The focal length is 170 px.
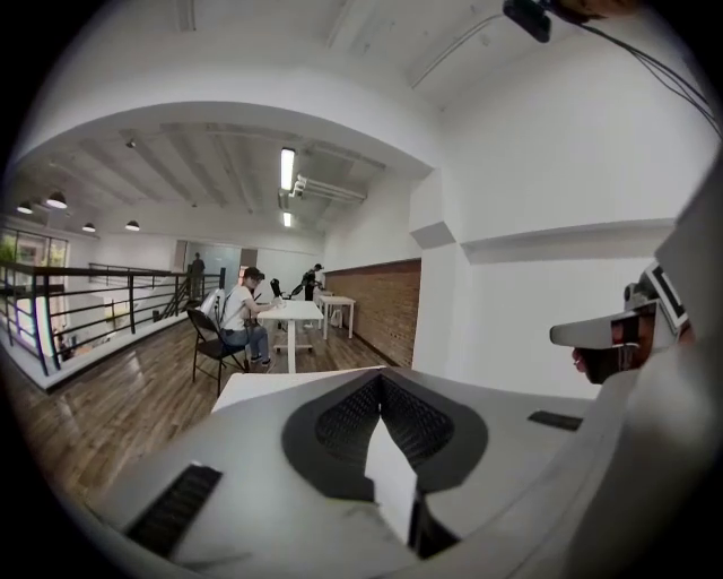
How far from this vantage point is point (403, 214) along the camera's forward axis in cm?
179.7

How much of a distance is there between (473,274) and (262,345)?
2.086m

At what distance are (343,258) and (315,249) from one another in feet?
4.438

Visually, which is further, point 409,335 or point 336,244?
point 336,244

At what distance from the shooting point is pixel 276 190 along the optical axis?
2.741 meters

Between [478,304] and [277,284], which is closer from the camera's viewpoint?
[478,304]

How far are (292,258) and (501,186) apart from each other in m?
3.992

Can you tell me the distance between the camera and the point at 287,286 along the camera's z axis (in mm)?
3788

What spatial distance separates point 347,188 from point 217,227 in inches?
122.44

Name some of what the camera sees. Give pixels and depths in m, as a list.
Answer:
- table [266, 383]: 0.444 m

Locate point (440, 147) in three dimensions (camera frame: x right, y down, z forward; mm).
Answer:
(643, -1219, 1163)

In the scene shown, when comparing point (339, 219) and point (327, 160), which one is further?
point (339, 219)

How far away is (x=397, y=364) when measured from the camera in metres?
1.862

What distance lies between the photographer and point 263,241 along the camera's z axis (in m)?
3.566

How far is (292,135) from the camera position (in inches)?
60.09

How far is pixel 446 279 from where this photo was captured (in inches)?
48.30

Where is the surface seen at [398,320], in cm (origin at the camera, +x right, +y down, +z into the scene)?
(37.2, 37.6, 191.6)

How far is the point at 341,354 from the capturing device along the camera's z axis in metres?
2.125
